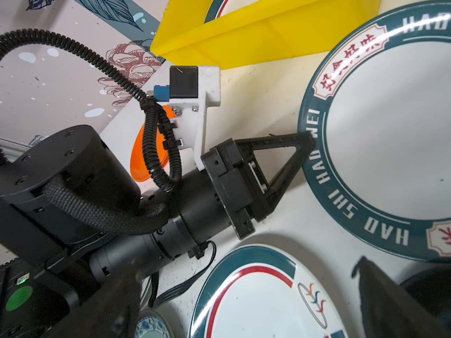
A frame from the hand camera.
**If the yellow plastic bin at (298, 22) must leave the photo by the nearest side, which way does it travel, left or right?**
right

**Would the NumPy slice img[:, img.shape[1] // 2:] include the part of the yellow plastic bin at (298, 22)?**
yes

